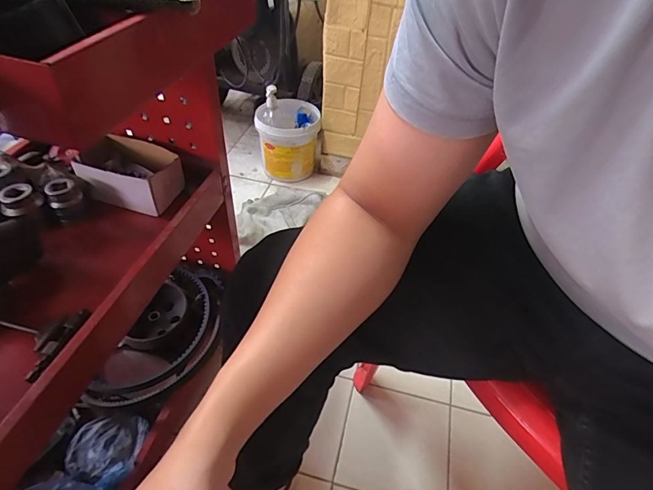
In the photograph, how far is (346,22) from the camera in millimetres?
1009

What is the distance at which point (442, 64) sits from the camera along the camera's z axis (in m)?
0.243

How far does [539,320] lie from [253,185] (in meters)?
1.044

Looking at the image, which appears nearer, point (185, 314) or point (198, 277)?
point (185, 314)

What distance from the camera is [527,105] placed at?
224mm

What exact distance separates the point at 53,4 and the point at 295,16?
1071 mm

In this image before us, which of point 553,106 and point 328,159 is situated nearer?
point 553,106

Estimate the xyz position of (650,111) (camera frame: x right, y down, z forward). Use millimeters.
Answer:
(150, -62, 189)

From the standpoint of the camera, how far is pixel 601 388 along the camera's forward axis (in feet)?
1.116

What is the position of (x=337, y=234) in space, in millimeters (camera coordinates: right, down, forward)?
(9, -8, 332)

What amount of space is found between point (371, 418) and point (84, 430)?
494 millimetres

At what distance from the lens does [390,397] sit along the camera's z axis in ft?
2.724

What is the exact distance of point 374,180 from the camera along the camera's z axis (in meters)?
0.321

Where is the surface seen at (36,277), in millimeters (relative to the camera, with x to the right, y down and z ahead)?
(-382, 42, 538)

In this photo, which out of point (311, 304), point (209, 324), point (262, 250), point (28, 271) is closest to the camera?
point (311, 304)

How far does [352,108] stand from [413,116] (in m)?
0.937

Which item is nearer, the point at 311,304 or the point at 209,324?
the point at 311,304

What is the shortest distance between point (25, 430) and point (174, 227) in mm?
276

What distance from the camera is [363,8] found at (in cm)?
97.4

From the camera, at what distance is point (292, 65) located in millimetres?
1249

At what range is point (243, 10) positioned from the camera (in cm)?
41.6

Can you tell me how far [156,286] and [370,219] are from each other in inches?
13.29

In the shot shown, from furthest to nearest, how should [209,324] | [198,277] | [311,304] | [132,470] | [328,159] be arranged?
1. [328,159]
2. [198,277]
3. [209,324]
4. [132,470]
5. [311,304]
